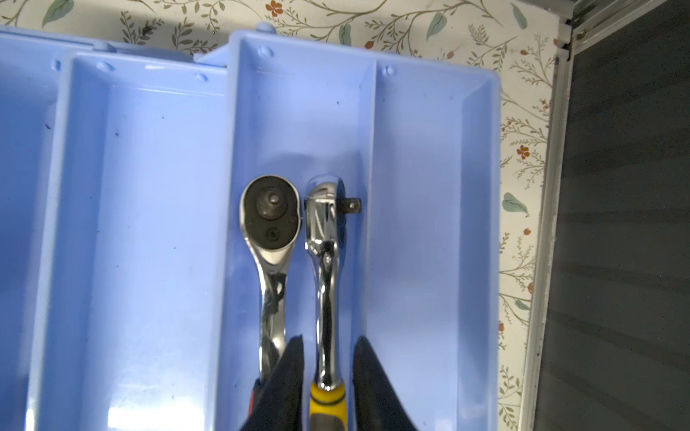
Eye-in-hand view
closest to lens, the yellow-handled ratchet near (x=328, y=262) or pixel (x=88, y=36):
The yellow-handled ratchet near (x=328, y=262)
